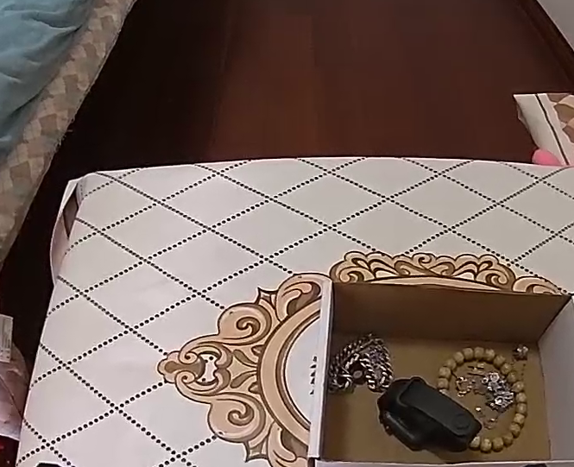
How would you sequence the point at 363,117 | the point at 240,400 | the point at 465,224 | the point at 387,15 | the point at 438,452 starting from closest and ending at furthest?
1. the point at 438,452
2. the point at 240,400
3. the point at 465,224
4. the point at 363,117
5. the point at 387,15

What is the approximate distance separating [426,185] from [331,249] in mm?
120

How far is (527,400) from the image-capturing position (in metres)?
0.353

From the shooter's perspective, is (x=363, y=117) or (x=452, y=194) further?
(x=363, y=117)

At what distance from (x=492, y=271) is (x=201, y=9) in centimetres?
151.0

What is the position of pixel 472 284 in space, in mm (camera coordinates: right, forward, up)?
(154, 421, -39)

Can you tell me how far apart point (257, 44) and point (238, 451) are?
1330 mm

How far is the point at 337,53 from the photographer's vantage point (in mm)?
1427

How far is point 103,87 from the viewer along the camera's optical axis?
139.3cm

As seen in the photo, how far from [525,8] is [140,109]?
130.3cm

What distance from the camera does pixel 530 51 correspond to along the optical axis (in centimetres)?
144.9

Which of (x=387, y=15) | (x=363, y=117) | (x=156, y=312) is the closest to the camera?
(x=156, y=312)

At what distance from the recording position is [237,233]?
0.467m

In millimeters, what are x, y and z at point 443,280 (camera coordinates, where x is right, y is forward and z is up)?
(129, 425, -37)

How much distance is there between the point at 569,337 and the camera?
1.065 feet

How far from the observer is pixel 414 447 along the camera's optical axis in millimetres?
335

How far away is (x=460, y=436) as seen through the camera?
29.2 cm

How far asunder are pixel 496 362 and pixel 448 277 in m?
0.086

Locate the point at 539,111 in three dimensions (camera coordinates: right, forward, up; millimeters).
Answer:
(466, 897, 241)

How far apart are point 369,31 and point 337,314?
132.7cm

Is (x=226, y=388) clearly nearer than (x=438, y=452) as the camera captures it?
No

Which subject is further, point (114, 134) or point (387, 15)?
point (387, 15)

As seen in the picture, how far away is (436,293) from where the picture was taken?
0.344 meters
